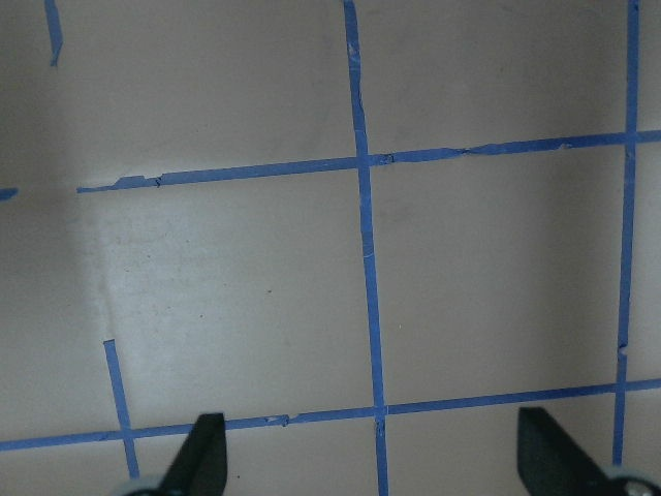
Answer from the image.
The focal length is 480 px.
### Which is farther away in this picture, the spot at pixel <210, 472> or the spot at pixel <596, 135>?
the spot at pixel <596, 135>

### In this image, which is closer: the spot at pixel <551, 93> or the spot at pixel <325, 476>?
the spot at pixel <551, 93>

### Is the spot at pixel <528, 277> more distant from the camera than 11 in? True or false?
true

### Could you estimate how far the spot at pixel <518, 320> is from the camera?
18.0 in

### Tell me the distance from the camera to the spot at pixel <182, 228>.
16.9 in

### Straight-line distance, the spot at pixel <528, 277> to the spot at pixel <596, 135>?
5.5 in

